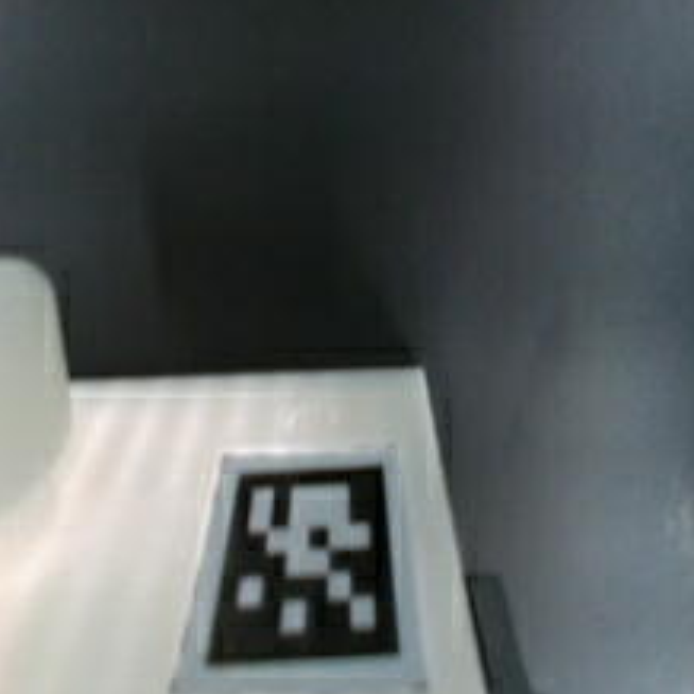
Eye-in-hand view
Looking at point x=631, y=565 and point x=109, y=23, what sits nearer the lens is point x=109, y=23.
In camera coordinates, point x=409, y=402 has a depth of 8.0 centimetres.
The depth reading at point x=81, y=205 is 7.7 centimetres.
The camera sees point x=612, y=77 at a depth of 7.3 centimetres.
